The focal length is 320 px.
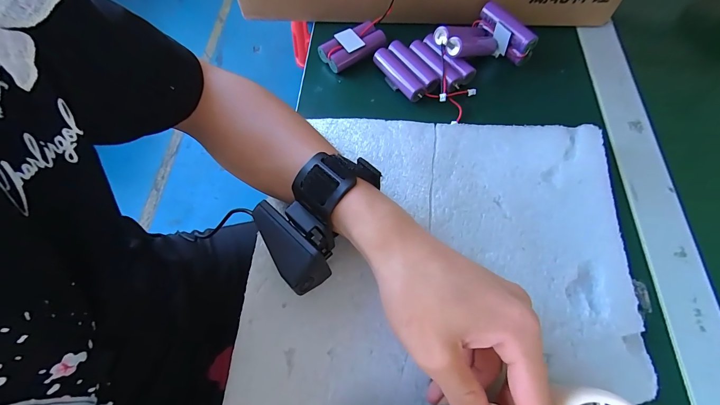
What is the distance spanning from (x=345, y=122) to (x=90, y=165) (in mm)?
199

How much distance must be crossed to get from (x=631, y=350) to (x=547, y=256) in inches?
3.01

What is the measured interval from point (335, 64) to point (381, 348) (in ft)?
0.882

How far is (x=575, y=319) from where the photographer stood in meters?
0.224

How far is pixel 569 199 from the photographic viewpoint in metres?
0.262

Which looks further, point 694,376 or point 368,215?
point 694,376

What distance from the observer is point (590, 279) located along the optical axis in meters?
0.237

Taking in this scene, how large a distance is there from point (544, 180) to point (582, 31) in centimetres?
22.3

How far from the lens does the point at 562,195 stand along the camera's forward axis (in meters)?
0.263

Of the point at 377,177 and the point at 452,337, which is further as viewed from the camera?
the point at 377,177

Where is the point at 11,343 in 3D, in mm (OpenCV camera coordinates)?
(-193, 78, 177)

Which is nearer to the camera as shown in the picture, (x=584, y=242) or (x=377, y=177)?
(x=377, y=177)

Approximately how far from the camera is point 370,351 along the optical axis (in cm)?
21.9

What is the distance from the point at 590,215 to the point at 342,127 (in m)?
0.222

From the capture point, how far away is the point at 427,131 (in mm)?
297

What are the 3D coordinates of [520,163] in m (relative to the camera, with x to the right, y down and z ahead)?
(0.136, -0.033, 0.271)

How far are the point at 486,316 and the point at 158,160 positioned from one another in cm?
129.9

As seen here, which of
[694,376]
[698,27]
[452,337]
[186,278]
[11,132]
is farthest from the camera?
[698,27]

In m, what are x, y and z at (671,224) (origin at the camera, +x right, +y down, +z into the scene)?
(0.257, 0.019, 0.264)

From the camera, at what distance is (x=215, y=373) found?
47.5cm

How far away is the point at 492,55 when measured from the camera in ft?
1.136

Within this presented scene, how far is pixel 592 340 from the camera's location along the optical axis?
0.714ft

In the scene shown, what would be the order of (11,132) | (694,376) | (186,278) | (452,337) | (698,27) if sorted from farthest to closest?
1. (698,27)
2. (186,278)
3. (694,376)
4. (11,132)
5. (452,337)
